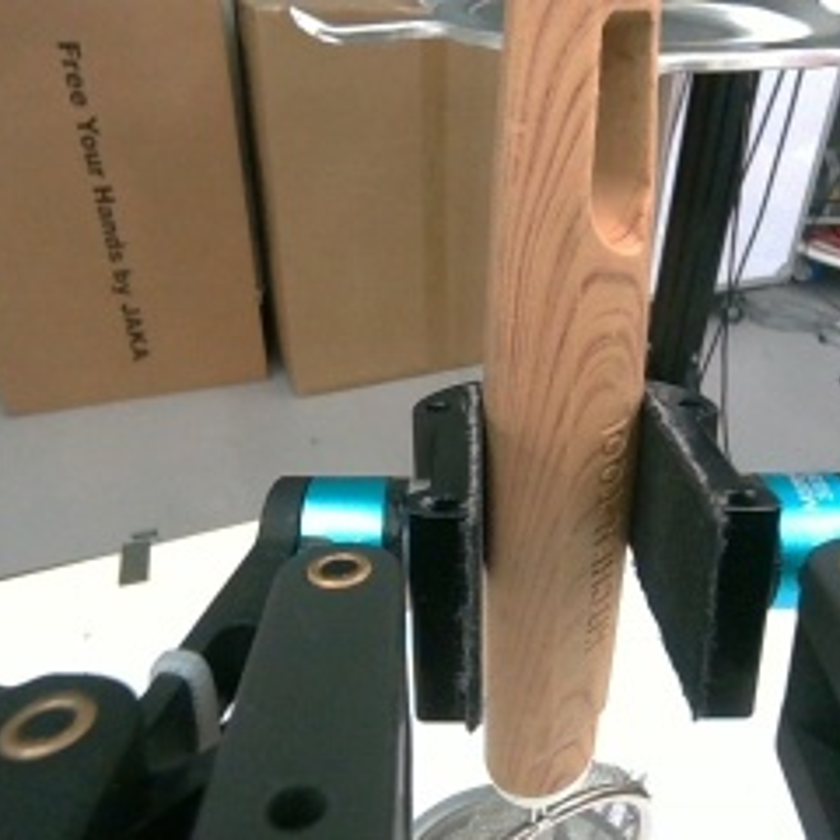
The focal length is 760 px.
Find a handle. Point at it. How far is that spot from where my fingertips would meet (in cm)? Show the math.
Where the fingertips would meet: pixel (540, 463), depth ≈ 11.2 cm
Handle: pixel (575, 166), depth ≈ 8.4 cm
Ahead = object depth - fingertip depth = 8.4 - 11.2 = -2.8 cm
Right of the fingertips ≈ 0.2 cm
Down from the fingertips ≈ -3.4 cm
Distance = √(ahead² + right² + down²) = √((-2.8)² + 0.2² + (-3.4)²) = 4.4 cm
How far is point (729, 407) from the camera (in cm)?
204.6
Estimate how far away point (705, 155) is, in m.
1.229
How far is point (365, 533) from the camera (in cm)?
8.3
